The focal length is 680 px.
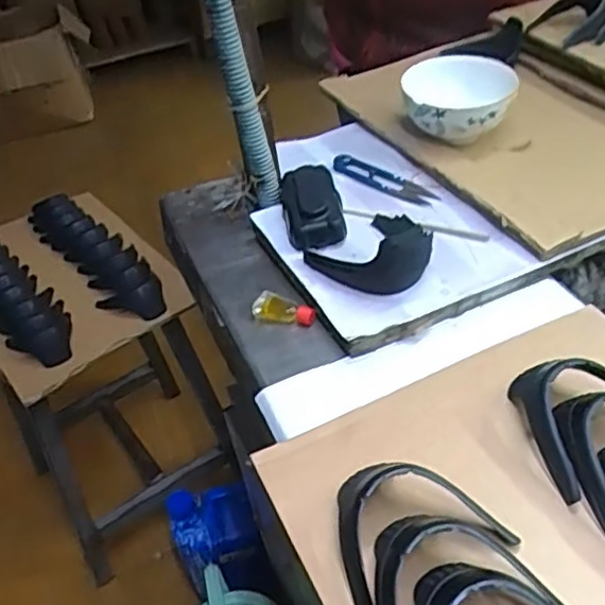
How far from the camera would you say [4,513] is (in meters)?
1.430

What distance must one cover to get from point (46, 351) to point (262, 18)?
220.2 centimetres

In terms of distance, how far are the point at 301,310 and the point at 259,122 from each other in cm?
18.0

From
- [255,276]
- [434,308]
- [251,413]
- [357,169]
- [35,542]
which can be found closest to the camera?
[434,308]

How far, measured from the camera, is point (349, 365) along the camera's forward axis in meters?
0.535

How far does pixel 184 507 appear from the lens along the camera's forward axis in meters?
1.049

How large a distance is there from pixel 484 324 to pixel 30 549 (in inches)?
47.10

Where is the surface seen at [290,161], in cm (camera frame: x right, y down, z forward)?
(-1.3, -15.3, 74.2)

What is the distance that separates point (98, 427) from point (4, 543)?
12.15 inches

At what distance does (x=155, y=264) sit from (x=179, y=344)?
1.529 feet

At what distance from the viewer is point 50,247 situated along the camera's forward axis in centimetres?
114.7

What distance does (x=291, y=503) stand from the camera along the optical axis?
17.06 inches

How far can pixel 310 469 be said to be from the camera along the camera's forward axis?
0.447 metres

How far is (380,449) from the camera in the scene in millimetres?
450

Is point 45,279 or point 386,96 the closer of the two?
point 386,96

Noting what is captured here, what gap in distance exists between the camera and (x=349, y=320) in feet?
1.749

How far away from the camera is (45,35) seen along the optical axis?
2.217m

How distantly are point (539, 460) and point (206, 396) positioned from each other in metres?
1.228

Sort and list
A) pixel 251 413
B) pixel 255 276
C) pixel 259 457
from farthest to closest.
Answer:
pixel 251 413, pixel 255 276, pixel 259 457

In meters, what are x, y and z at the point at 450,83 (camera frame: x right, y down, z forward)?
(0.150, -0.222, 0.689)

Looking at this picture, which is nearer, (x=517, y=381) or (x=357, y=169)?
(x=517, y=381)

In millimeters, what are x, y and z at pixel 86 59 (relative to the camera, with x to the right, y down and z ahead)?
(-792, -889, 2504)

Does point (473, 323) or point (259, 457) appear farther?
point (473, 323)
